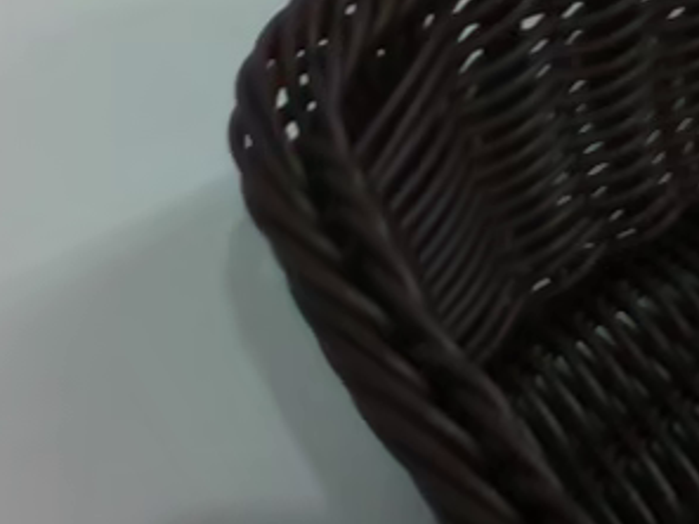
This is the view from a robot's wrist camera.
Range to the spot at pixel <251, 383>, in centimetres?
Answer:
32 centimetres
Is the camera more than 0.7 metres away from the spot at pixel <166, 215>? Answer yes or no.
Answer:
no
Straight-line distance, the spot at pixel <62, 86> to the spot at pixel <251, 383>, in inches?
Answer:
4 inches
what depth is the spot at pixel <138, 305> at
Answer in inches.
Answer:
13 inches
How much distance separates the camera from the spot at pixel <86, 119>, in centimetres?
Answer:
37 centimetres
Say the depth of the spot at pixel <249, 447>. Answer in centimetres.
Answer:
32 centimetres
